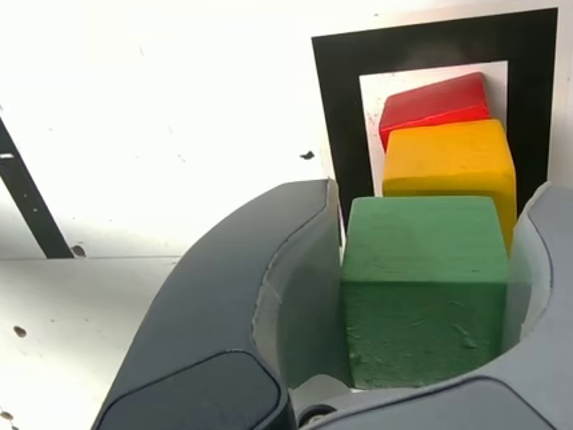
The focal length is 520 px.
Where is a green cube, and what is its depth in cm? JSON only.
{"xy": [424, 292], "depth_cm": 11.5}
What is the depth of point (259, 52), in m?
0.23
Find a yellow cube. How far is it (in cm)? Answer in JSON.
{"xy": [449, 161], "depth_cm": 16.5}
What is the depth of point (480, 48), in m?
0.21
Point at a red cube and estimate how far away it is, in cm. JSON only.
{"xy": [432, 103], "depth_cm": 20.0}
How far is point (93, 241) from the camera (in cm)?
30.3
